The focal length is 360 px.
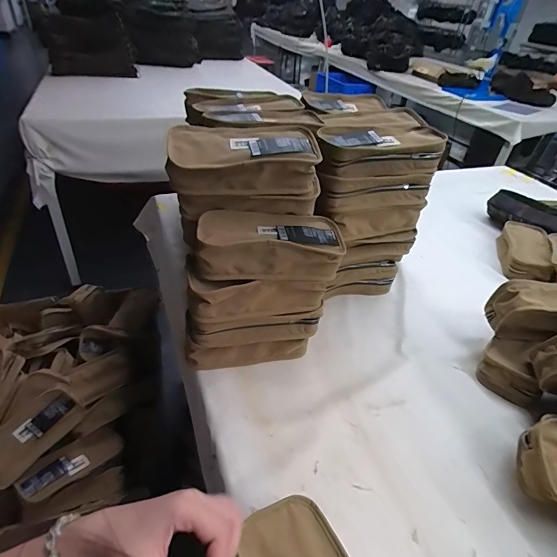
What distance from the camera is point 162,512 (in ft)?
0.96

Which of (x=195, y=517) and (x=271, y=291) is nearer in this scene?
(x=195, y=517)

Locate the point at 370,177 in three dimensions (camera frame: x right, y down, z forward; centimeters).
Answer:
(13.3, -14.6, 52.7)

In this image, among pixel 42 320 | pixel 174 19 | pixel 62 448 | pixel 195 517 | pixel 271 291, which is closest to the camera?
pixel 195 517

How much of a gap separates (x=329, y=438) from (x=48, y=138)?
1.46 metres

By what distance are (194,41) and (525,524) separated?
2624 mm

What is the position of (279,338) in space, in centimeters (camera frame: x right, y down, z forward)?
(0.1, 8.8, 53.4)

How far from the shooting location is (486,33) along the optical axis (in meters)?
2.21

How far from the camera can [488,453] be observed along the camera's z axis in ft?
1.57

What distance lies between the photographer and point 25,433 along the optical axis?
70.6 cm

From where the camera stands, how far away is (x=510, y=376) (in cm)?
52.9

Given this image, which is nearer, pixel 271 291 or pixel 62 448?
pixel 271 291

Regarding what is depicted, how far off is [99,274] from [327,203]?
4.702 ft

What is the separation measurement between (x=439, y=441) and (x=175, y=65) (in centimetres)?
249.2

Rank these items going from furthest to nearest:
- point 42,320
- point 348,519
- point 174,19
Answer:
point 174,19 → point 42,320 → point 348,519

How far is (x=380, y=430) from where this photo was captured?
1.602 feet

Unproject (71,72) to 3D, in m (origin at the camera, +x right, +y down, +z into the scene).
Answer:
(-1.134, -1.126, 1.992)

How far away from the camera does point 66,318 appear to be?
3.627 ft

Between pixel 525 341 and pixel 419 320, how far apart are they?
0.532ft

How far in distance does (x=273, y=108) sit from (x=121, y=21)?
1.80m

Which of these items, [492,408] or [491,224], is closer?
[492,408]

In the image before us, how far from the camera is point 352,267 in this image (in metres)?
0.64

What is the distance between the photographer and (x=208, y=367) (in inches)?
21.04
